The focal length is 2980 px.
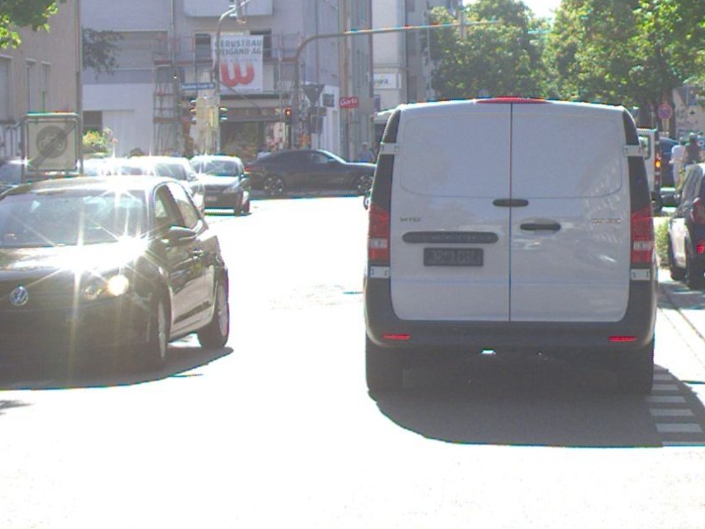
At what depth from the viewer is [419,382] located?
1864 cm

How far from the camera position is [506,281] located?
1815cm

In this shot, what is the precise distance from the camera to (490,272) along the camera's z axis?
715 inches

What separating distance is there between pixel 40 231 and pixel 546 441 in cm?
872

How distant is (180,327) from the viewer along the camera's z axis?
72.4 feet

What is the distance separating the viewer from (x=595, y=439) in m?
16.2

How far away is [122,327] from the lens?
71.3 ft

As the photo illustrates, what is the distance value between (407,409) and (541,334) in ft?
3.05

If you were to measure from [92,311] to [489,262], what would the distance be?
4.37 meters

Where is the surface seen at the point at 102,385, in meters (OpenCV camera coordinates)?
(-1.70, 0.81, 20.30)

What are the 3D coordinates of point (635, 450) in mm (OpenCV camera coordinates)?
(1494, 974, 15738)

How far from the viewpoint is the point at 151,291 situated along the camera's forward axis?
72.4 feet

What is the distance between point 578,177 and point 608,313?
0.84 metres

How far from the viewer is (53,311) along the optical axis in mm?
21723

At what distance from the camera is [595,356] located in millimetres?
19109

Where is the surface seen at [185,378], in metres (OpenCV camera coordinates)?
(-1.16, 0.80, 20.86)

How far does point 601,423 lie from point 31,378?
19.0 ft
